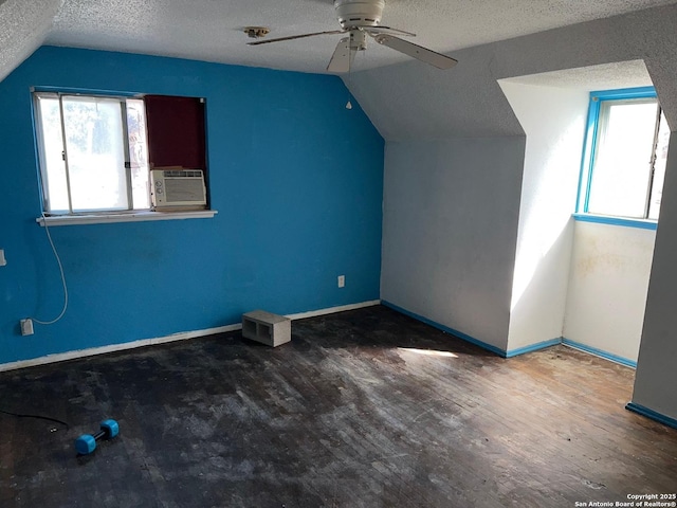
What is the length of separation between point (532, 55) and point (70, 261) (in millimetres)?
3258

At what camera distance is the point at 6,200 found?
3.15 meters

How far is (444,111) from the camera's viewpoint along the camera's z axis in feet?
12.1

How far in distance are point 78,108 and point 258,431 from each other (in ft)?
8.22

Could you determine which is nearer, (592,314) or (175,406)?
(175,406)

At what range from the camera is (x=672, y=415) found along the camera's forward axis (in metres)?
2.72

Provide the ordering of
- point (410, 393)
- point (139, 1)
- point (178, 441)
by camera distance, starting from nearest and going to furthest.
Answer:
1. point (139, 1)
2. point (178, 441)
3. point (410, 393)

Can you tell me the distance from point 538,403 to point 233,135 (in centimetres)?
290

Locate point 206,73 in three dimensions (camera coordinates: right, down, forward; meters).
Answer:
(-0.99, -1.36, 3.67)

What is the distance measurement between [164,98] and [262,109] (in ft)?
2.48

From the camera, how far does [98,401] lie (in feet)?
9.64

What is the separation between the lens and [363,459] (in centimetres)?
242

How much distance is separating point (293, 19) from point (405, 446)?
7.41 feet

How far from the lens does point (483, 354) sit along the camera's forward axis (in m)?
3.72

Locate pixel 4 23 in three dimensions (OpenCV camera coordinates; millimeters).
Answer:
(-1066, -735, 1555)

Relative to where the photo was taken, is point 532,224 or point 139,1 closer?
point 139,1

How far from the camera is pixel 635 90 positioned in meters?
3.36

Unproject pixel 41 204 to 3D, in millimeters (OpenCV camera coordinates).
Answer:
(-1987, -329, 3260)

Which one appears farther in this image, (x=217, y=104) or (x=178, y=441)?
(x=217, y=104)

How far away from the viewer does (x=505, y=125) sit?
3.41 metres

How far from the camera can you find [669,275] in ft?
8.79

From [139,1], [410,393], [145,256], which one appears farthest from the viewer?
[145,256]

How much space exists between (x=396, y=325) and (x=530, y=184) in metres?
1.66
